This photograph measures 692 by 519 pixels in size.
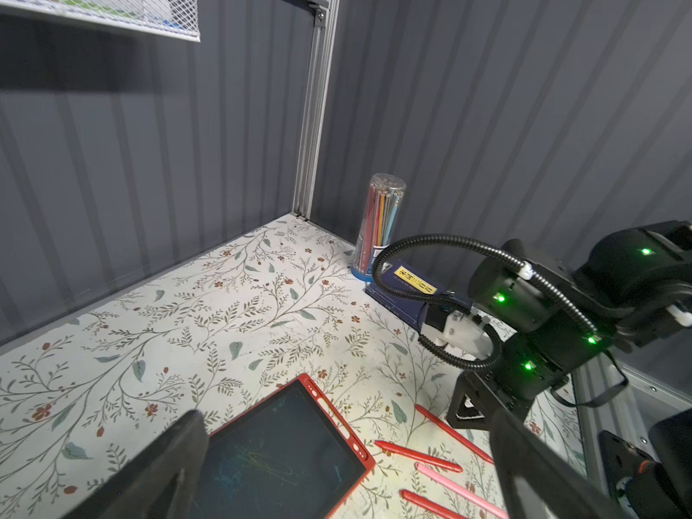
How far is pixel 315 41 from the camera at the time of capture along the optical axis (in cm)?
64.1

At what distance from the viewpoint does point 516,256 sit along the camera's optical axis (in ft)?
0.826

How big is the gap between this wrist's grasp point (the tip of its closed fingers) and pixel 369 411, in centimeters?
33.9

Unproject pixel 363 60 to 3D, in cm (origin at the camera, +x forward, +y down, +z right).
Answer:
(62.2, -40.0, 3.8)

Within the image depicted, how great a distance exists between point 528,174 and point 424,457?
0.491 meters

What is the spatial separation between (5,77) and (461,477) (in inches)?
25.57

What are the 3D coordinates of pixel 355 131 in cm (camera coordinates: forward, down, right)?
(69.1, -28.6, 2.2)

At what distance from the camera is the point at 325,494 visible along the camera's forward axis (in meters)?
0.312

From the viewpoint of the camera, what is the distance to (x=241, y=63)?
0.514 m

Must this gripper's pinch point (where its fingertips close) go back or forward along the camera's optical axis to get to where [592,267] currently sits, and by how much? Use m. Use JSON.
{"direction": "forward", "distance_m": 0.176}

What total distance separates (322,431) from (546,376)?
25.5 cm

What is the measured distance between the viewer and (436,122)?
59.4 centimetres

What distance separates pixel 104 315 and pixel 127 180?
0.190m

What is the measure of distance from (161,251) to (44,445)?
30.4 cm

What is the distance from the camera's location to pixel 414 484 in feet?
1.117

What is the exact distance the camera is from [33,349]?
0.366 m

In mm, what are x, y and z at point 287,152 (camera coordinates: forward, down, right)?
(719, -247, -145)

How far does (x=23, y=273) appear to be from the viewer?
0.371 m

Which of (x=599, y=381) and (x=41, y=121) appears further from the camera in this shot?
(x=599, y=381)

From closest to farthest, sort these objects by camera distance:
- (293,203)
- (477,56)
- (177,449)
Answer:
(177,449)
(477,56)
(293,203)

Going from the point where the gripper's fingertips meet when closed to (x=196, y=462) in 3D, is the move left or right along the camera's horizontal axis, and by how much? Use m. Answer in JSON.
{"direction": "left", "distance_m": 0.047}

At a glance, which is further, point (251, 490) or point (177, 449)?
point (251, 490)

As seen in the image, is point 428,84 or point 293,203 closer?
point 428,84

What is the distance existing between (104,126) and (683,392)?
1.056m

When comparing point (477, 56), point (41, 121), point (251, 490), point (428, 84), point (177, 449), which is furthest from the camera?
point (428, 84)

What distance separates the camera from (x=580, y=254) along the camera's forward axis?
556 millimetres

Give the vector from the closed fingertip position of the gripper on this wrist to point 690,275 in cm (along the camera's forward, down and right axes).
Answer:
(11.2, -4.0, 24.6)
